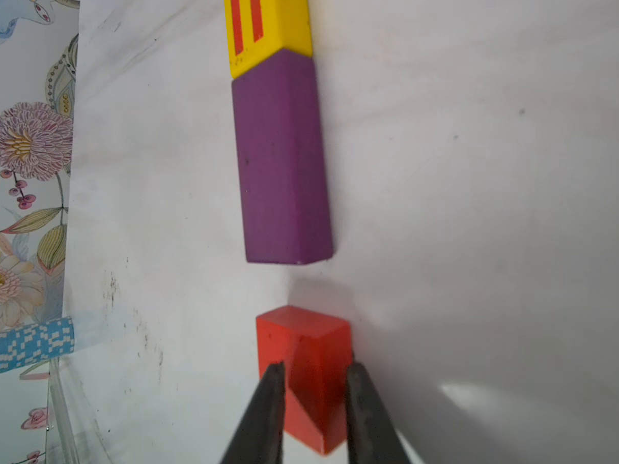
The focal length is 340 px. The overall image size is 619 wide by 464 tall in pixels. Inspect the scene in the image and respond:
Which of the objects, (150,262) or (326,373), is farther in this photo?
(150,262)

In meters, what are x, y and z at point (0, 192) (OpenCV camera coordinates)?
(-0.361, -0.045, 0.396)

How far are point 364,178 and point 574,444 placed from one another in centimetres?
6.7

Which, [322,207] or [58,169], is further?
[58,169]

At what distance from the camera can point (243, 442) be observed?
73 mm

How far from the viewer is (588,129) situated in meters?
0.059

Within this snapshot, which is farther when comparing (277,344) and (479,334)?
(277,344)

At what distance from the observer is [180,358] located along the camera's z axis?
0.194 meters

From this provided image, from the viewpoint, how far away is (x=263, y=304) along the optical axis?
0.443 feet

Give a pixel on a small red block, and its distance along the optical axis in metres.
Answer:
(309, 349), 0.096 metres

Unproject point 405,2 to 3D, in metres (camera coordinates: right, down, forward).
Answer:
(0.024, -0.053, 0.079)

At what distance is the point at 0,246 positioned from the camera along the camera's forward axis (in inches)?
16.81

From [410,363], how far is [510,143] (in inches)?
2.18

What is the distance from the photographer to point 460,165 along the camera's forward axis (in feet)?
0.247

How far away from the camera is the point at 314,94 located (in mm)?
100

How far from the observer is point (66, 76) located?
0.377 m

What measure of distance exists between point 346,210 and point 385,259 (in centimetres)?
1.8

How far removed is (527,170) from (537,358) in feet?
0.114
